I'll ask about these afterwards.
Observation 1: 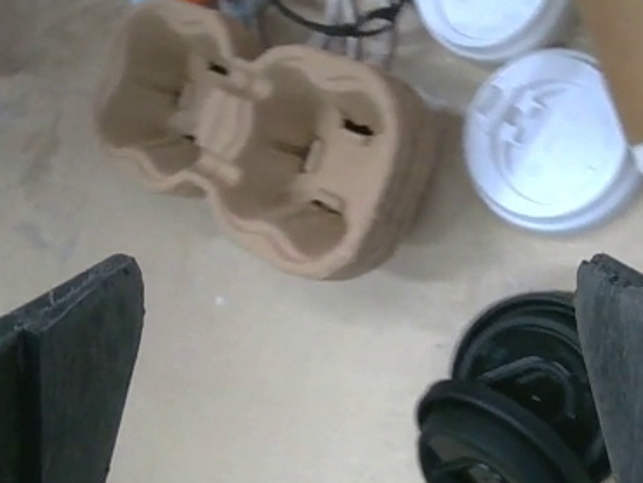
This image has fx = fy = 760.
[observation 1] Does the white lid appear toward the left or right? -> right
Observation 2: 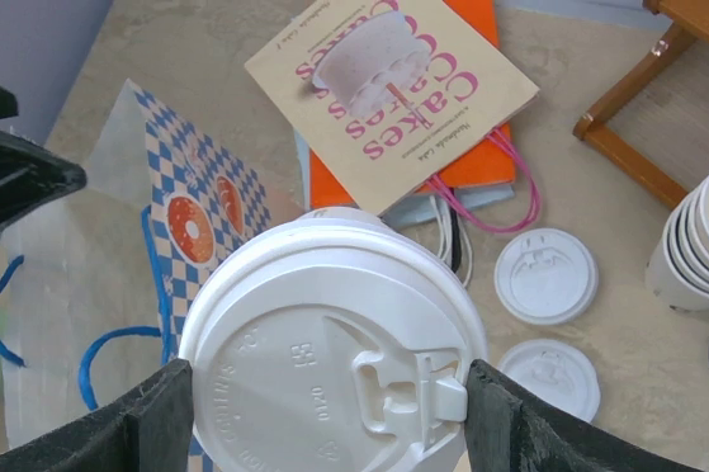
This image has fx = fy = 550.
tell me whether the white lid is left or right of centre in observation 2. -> right
